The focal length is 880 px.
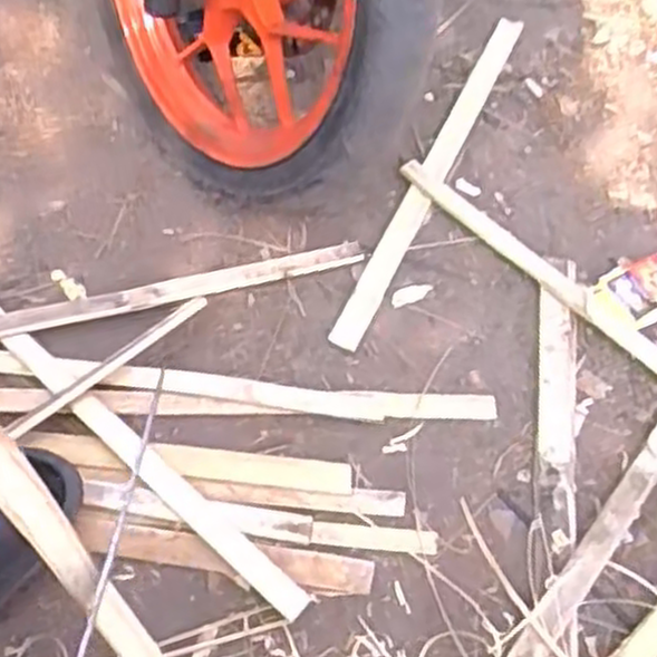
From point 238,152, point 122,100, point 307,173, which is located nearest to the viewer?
point 307,173

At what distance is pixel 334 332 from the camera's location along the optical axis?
929 millimetres

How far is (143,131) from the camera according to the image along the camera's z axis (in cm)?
105.1

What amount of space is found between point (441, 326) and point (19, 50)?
0.633m

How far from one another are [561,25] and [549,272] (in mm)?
446

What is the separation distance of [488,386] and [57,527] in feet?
1.785

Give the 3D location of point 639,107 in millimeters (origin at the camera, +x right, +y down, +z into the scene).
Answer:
(397, -281, 1157)

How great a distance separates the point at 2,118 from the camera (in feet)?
3.457

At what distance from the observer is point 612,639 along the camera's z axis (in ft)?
2.505

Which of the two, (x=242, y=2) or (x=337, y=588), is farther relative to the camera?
(x=242, y=2)

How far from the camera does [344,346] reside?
92.9 cm

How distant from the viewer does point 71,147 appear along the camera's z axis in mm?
1047

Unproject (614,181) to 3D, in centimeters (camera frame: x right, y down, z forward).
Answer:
(34.5, -17.7, 108.9)

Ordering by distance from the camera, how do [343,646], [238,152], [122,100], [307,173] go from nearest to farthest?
1. [343,646]
2. [307,173]
3. [238,152]
4. [122,100]

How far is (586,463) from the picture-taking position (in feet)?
2.843

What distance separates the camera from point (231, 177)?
3.132ft

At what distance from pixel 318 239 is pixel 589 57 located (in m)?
0.490

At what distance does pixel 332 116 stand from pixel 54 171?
1.263 ft

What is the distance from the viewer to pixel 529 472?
86.0 cm

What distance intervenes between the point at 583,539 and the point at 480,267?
32.8cm

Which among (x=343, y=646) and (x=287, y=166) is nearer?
(x=343, y=646)

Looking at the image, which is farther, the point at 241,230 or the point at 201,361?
the point at 241,230

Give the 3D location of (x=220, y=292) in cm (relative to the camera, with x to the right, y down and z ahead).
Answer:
(-11.5, -3.8, 93.9)
